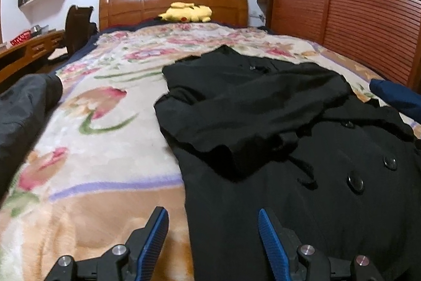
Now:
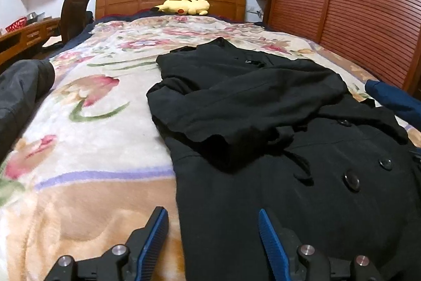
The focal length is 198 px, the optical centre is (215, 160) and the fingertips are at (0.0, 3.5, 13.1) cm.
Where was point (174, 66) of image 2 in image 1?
[179, 76]
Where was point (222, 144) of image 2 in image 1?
[228, 154]
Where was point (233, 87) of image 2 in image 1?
[237, 95]
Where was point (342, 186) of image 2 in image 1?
[346, 188]
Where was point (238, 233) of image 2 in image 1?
[244, 238]
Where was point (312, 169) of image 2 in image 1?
[316, 172]
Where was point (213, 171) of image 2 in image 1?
[219, 180]
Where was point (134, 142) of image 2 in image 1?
[143, 153]
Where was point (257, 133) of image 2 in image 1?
[261, 141]
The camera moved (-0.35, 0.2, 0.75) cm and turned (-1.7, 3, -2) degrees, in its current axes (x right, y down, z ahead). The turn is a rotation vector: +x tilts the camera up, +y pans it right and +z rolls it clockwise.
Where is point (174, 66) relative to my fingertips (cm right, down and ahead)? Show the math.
Match in image 1: (179, 76)
Lens distortion: too large to triangulate
Depth ≈ 30.1 cm
Right of the camera ≈ -6.9 cm
Down from the camera ≈ -15.8 cm
Offset = (right, down, depth) − fingertips = (-6.9, -15.8, 30.1) − (0.0, 3.5, 13.1) = (-6.9, -19.3, 17.0) cm
Is that point where the fingertips would close? no
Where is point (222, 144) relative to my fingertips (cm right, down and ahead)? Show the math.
Match in image 1: (228, 154)
Lens distortion: small
With the camera's turn undone = (228, 154) rotated by (1.7, -3, 2) degrees = (218, 148)
Parallax in x = 218 − 222 = -4 px, too small to triangulate
Depth ≈ 16.2 cm
Right of the camera = (x − centre x) × depth ÷ focal length = (222 − 215) × 16.2 ÷ 198 = 0.6 cm
Down from the camera = (y − centre y) × depth ÷ focal length = (144 − 160) × 16.2 ÷ 198 = -1.3 cm
Offset = (right, down, depth) − fingertips = (0.6, -1.3, 16.2) − (0.0, 3.5, 13.1) = (0.6, -4.8, 3.1) cm
Is that point where the fingertips would close? no
